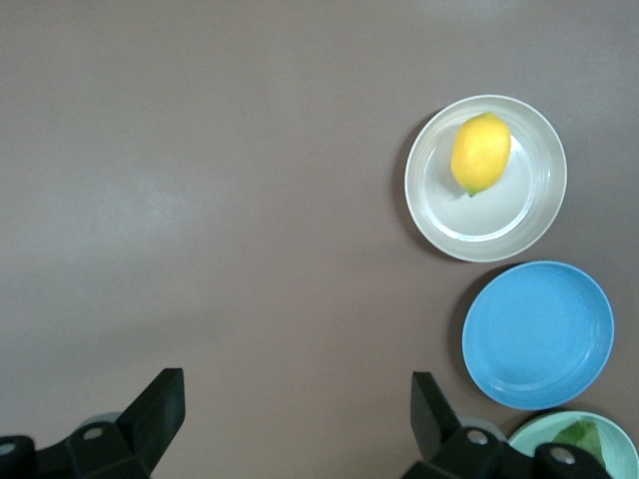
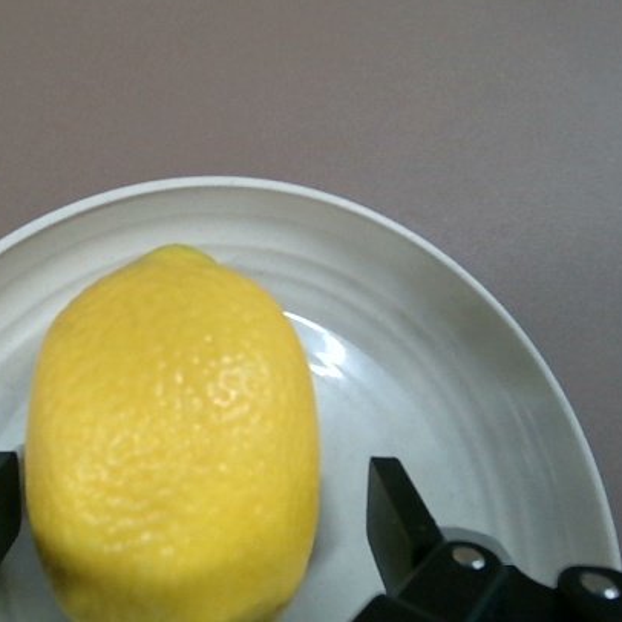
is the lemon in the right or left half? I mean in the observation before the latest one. right
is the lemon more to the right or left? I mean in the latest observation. left
